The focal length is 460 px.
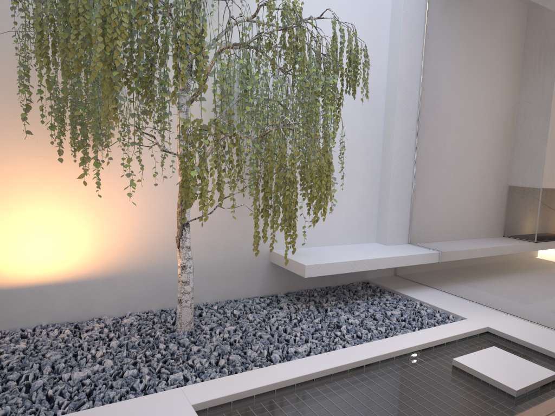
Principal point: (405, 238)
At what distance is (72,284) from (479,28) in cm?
374

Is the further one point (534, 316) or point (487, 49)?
point (487, 49)

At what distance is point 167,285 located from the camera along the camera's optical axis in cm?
360

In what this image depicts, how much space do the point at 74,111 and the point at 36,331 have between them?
5.18 feet

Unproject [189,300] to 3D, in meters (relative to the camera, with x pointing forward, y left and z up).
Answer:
(3.16, 1.49, -0.43)

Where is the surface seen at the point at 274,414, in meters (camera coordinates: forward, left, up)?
(2.23, 0.63, -0.86)

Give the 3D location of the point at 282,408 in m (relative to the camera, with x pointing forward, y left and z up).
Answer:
(2.29, 0.61, -0.85)

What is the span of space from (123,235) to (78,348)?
2.94ft

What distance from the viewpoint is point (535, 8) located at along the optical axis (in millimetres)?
3553

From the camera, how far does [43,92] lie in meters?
2.69

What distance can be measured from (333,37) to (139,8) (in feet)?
4.06

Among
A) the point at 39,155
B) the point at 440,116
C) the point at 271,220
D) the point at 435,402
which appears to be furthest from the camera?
the point at 440,116

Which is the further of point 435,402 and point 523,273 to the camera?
point 523,273

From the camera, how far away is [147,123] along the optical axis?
7.21 feet

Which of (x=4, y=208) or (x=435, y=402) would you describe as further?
(x=4, y=208)

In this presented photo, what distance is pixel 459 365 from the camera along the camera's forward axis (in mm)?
2850

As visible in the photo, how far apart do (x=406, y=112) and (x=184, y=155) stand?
8.51 feet

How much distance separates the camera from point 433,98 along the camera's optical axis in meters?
4.49

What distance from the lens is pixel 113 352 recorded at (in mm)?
2773

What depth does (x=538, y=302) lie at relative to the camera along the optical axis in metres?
3.64

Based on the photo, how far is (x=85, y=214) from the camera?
3.19 metres

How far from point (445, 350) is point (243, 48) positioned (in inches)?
88.4

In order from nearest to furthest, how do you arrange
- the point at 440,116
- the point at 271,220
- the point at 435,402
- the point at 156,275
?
1. the point at 435,402
2. the point at 271,220
3. the point at 156,275
4. the point at 440,116
